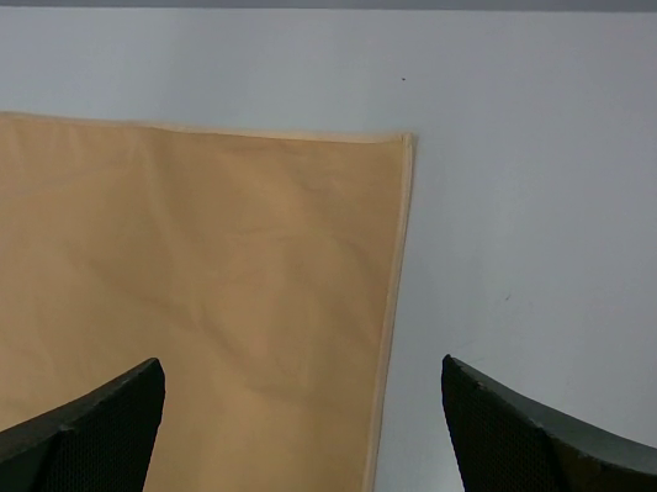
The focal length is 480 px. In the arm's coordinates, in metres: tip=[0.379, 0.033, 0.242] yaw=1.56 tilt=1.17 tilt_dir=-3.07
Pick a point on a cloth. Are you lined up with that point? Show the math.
Cloth: at (90, 247)
Spot straight below the gripper: (359, 410)
Error right in the image ≈ -0.247 m
Error up in the image ≈ 0.155 m
Image right, in the arm's axes = (cos(yaw), sin(yaw)) = (cos(1.56), sin(1.56)) = (0.011, 1.000)
Image up, in the arm's axes = (-sin(yaw), cos(yaw)) = (-1.000, 0.011)
Move = error right · image right + error up · image up = -0.247 · (0.011, 1.000) + 0.155 · (-1.000, 0.011) = (-0.158, -0.245) m
New position = tip + move = (0.379, 0.033) + (-0.158, -0.245) = (0.221, -0.212) m
Distance to move = √((-0.158)² + (-0.245)²) = 0.292 m
Lined up (within 0.02 m)? 0.292 ≥ 0.02, so no
